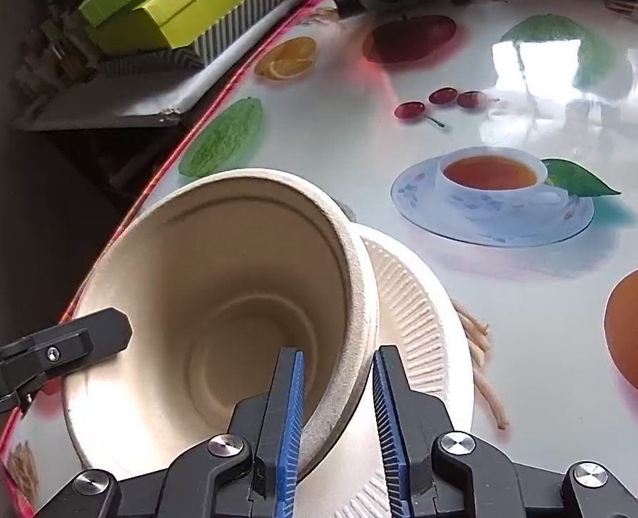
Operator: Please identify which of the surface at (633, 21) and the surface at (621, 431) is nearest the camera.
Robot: the surface at (621, 431)
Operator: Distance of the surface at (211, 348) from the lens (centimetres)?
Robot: 18.9 centimetres
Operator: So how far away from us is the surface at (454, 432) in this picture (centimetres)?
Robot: 8.2 centimetres
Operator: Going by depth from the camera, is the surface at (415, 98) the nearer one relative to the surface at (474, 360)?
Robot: no
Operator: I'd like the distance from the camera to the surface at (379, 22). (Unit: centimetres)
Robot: 36.6 centimetres
